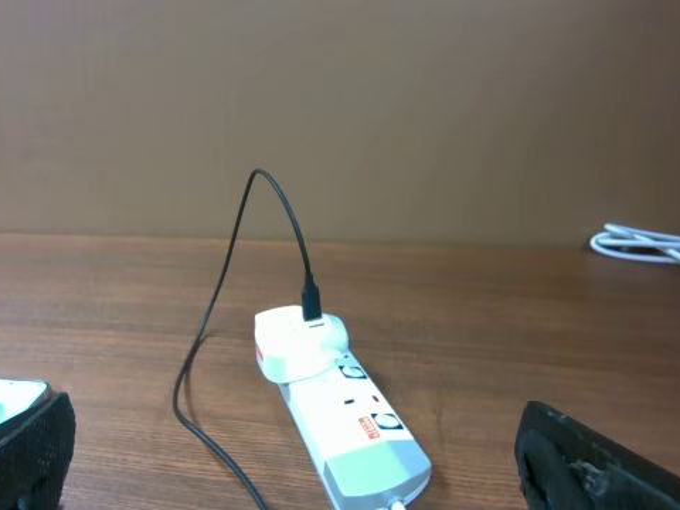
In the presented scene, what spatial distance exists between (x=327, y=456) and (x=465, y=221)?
42.8 cm

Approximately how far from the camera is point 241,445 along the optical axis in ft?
1.048

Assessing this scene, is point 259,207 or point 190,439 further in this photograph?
point 259,207

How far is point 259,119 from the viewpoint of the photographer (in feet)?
1.904

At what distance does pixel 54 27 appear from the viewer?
0.533 metres

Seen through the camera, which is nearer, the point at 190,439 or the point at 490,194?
the point at 190,439

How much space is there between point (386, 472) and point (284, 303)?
0.808 ft

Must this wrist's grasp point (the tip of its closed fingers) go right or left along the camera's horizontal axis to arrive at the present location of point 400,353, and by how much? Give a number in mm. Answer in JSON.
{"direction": "right", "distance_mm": 63}

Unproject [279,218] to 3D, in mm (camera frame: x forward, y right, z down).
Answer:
(640, -86, -51)

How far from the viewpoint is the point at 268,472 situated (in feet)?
0.986

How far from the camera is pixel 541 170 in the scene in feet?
1.984

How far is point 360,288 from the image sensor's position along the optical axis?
0.532m

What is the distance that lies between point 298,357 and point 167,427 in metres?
0.110

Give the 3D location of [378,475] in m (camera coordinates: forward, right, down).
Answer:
(0.275, 0.022, 0.131)

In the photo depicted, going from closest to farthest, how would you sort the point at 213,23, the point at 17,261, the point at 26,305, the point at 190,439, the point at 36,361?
the point at 190,439, the point at 36,361, the point at 26,305, the point at 213,23, the point at 17,261

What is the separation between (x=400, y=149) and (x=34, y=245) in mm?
523

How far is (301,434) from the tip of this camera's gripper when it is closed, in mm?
254

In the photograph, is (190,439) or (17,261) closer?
(190,439)

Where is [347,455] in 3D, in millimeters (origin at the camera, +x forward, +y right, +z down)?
(286, 4, 124)

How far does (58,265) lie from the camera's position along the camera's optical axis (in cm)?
55.9

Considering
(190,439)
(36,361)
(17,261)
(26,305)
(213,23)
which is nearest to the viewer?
(190,439)

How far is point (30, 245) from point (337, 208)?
439mm

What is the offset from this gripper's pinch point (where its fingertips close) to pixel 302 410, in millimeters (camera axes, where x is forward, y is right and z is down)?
(227, -17, 74)

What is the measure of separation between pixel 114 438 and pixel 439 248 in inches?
18.04

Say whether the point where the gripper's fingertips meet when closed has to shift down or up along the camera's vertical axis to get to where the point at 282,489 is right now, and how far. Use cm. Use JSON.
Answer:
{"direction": "down", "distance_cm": 11.5}

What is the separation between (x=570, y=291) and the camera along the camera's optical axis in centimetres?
54.1

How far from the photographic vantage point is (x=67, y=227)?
2.143 ft
